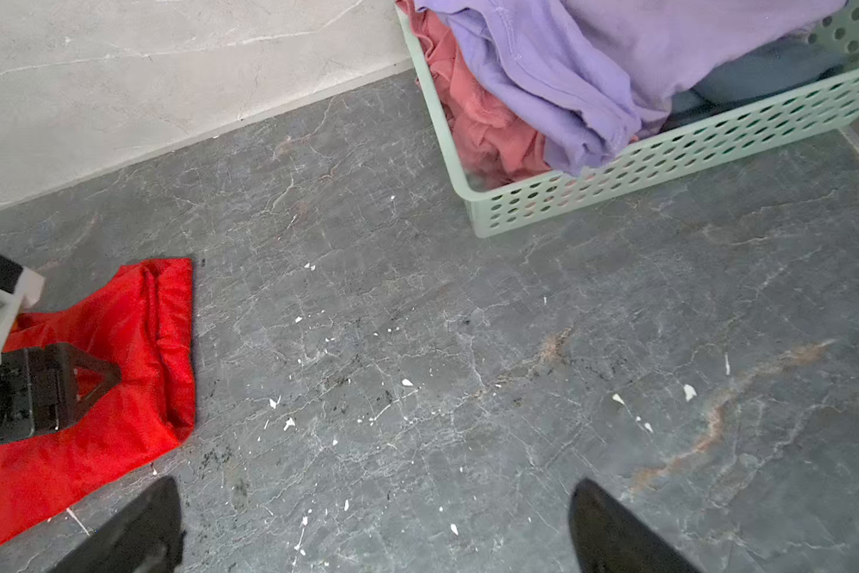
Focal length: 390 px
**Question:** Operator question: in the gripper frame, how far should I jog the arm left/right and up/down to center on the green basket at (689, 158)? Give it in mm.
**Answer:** right by 254 millimeters, up by 23 millimeters

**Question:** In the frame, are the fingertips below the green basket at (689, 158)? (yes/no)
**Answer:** yes

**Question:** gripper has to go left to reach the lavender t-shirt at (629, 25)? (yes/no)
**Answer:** no

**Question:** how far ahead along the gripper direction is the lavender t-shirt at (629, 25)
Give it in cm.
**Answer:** 29 centimeters

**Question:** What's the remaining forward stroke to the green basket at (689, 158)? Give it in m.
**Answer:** 0.25 meters

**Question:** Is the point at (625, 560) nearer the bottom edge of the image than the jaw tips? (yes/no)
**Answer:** yes

